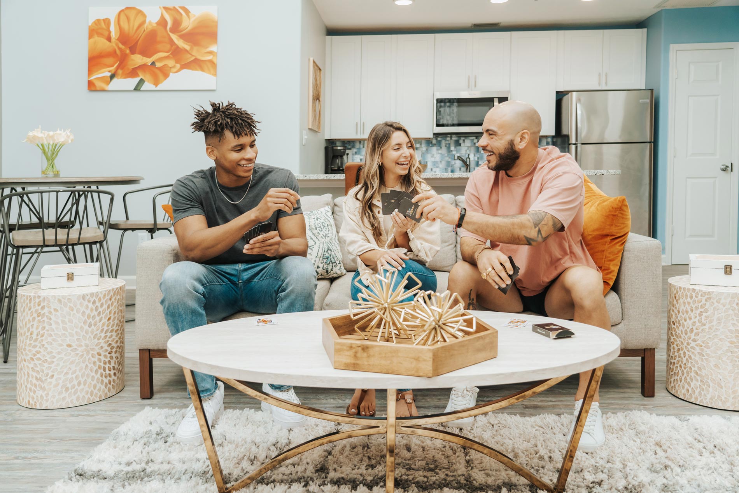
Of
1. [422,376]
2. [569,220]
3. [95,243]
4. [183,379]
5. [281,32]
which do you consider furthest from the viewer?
[281,32]

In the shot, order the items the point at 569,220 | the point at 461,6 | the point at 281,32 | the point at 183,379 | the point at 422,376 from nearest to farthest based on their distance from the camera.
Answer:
1. the point at 422,376
2. the point at 569,220
3. the point at 183,379
4. the point at 281,32
5. the point at 461,6

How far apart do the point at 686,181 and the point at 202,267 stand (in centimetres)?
539

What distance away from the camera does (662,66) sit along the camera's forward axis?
5434 millimetres

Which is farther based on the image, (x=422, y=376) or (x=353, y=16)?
(x=353, y=16)

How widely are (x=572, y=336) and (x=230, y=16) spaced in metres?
3.94

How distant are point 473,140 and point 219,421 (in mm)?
5038

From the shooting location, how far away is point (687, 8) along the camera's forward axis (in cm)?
539

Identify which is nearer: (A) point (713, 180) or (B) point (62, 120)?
(B) point (62, 120)

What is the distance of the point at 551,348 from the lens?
1146 millimetres

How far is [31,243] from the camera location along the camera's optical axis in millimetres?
2654

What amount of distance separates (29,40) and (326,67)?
9.00ft

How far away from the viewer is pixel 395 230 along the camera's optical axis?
2035 millimetres

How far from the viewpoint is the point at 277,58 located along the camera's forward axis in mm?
4309

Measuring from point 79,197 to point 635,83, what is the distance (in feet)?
18.0

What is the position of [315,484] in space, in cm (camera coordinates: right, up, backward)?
(-13, -59, -135)

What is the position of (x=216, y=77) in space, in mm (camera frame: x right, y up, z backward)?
(-1217, 1342, -4316)

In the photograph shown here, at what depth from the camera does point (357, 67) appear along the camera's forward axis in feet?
19.4

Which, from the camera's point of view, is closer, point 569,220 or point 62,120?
point 569,220

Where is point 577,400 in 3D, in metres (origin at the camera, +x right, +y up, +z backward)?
(0.62, -0.46, -1.62)

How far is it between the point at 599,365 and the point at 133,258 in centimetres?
424

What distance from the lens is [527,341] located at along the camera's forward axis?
3.95 feet

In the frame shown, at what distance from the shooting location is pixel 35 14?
4336mm
